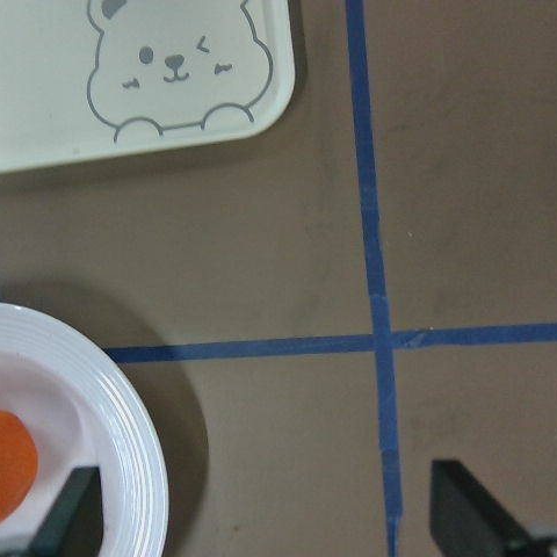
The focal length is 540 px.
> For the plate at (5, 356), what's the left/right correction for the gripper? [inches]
left by 5.7 inches
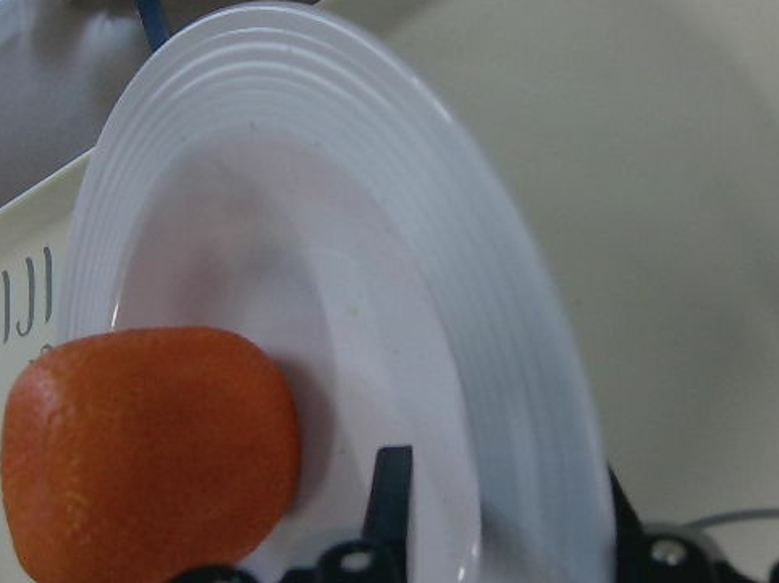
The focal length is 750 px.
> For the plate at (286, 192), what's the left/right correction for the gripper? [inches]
left by 1.8 inches
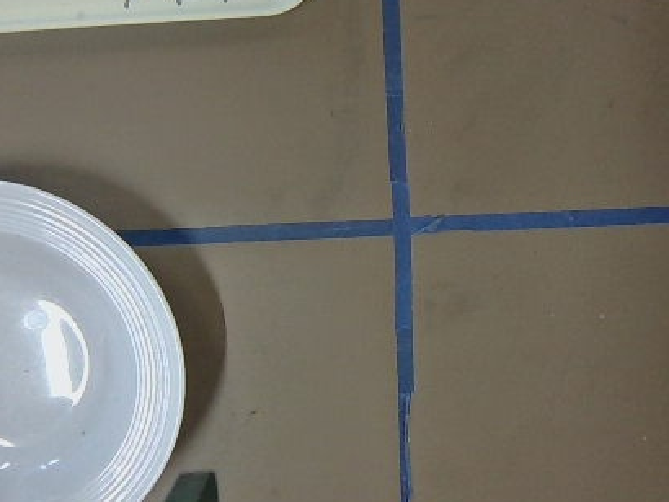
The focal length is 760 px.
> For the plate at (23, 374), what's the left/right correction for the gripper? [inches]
left by 9.1 inches
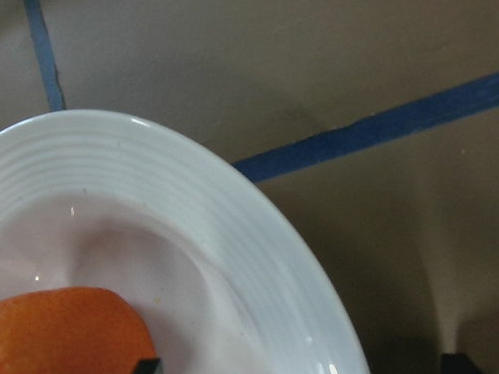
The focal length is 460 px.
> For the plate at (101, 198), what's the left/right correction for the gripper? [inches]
left by 2.9 inches
